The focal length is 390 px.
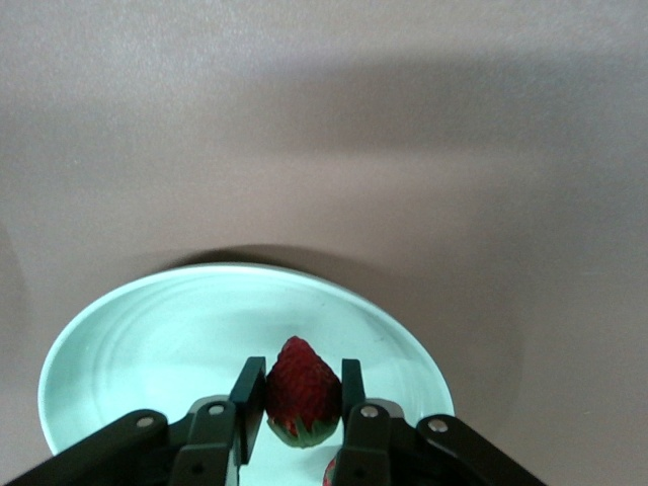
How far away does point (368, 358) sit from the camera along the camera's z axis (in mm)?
194

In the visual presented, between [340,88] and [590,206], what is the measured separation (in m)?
0.116

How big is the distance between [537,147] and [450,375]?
120mm

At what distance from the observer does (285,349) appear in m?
0.151

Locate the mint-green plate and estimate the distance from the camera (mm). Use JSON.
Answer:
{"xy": [152, 345], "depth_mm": 194}

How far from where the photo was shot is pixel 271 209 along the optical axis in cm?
16.7

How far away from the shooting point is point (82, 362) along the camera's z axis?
18.7cm

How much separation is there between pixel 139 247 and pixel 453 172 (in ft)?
0.461

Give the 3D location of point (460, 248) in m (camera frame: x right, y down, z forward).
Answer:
(0.059, 0.001, 0.174)

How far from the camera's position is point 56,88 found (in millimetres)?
148

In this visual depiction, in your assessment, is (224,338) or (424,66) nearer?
(424,66)

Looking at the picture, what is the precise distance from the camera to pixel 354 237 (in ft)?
0.566

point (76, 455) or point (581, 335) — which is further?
point (581, 335)

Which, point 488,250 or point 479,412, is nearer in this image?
point 488,250

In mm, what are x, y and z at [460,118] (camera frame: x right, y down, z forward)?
(52, -50, 151)

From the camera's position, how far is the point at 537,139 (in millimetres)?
154

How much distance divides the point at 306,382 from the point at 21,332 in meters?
0.159

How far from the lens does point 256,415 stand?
5.53 inches
